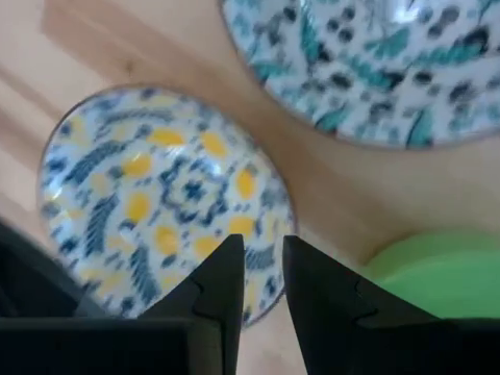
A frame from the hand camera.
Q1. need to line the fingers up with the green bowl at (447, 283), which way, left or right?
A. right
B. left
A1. A. right

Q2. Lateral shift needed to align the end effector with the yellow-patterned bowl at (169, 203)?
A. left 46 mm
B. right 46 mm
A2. A. left 46 mm

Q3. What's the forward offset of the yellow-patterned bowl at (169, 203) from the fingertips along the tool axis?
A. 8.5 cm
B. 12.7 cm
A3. A. 8.5 cm

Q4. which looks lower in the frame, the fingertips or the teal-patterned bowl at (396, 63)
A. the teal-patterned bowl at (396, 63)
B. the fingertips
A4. B. the fingertips

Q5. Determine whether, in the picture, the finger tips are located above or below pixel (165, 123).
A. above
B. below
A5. B. below

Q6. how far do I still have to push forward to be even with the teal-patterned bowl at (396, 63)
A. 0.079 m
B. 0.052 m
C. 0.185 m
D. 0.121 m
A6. B. 0.052 m

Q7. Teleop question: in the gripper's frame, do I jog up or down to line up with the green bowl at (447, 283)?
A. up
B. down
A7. B. down

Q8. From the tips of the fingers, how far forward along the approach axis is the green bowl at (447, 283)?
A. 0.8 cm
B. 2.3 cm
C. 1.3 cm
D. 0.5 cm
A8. B. 2.3 cm

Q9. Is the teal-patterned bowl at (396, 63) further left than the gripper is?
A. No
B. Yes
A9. A. No

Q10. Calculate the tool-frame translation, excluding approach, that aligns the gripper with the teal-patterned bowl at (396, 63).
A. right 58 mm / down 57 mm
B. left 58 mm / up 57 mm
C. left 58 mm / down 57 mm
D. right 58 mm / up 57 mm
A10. D. right 58 mm / up 57 mm

